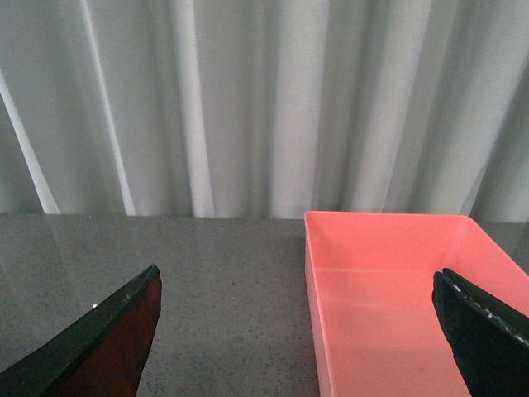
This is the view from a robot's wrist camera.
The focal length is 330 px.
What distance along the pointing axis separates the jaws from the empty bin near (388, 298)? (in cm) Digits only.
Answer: 26.7
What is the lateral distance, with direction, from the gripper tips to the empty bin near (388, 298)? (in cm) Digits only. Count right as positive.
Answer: 17.2
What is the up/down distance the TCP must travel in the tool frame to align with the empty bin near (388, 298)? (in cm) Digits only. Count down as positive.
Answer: 29.1
